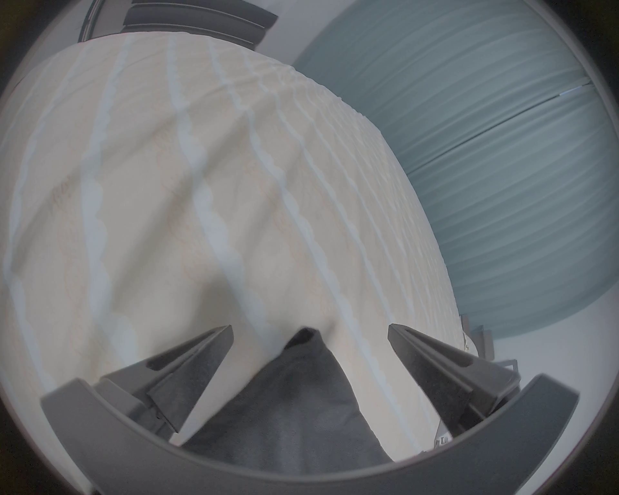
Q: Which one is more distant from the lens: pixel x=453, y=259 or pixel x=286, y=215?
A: pixel x=453, y=259
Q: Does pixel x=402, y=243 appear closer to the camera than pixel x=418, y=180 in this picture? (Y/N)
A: Y
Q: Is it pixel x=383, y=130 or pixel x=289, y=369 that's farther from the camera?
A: pixel x=383, y=130
